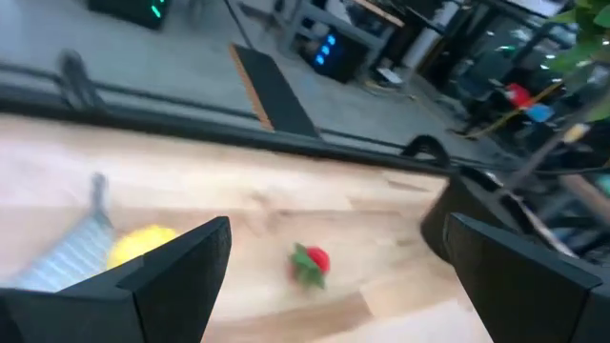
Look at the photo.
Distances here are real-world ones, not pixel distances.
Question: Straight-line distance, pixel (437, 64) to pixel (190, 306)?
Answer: 596.3 centimetres

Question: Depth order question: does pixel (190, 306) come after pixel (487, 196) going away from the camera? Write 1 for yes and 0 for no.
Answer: 0

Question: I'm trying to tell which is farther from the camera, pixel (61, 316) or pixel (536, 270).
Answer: pixel (536, 270)

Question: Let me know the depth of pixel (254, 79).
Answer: 269.0 centimetres

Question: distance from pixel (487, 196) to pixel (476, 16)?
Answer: 557.7 centimetres

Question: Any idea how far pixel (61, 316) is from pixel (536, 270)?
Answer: 8.9 centimetres

